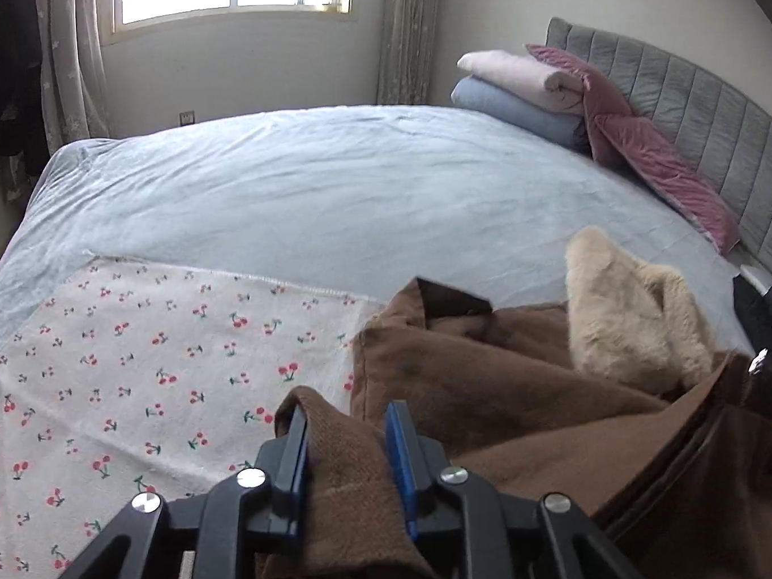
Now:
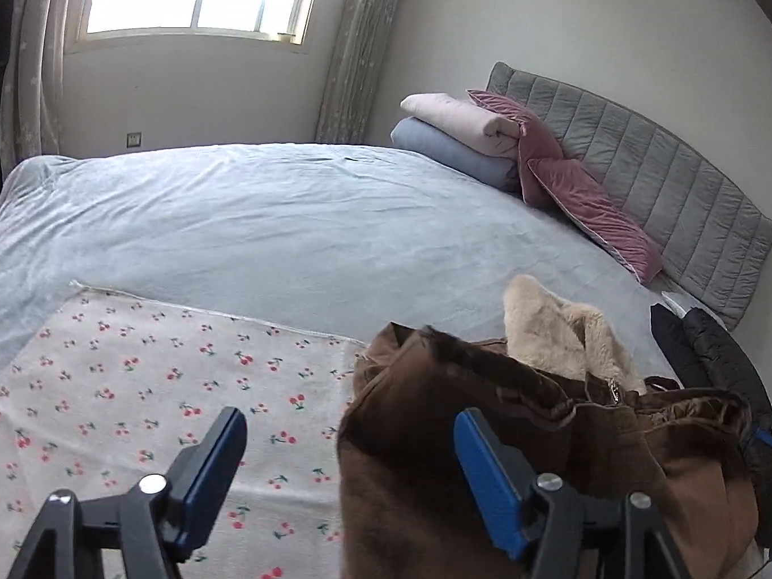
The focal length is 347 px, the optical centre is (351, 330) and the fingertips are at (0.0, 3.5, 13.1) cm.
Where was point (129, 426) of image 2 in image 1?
[103, 393]
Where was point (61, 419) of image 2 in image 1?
[45, 385]
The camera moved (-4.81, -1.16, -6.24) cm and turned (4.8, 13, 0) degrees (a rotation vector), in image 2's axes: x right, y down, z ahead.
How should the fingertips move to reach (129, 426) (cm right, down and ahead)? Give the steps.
Same point in image 1: (103, 393)
Lens distortion: too large to triangulate
Depth by eye ≈ 20.4 cm
Right of the camera ≈ -15.8 cm
Down from the camera ≈ 6.8 cm
From the fingertips = (right, down, depth) − fingertips = (-15.8, 6.8, 20.4) − (0.0, 3.5, 13.1) = (-15.8, 3.3, 7.3) cm
Between the fingers? no
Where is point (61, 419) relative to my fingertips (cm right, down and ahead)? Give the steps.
Same point in image 1: (45, 385)
Lens distortion: too large to triangulate
Depth by eye ≈ 18.2 cm
Right of the camera ≈ -21.3 cm
Down from the camera ≈ 6.5 cm
From the fingertips = (right, down, depth) − fingertips = (-21.3, 6.5, 18.2) − (0.0, 3.5, 13.1) = (-21.3, 3.0, 5.1) cm
Between the fingers? no
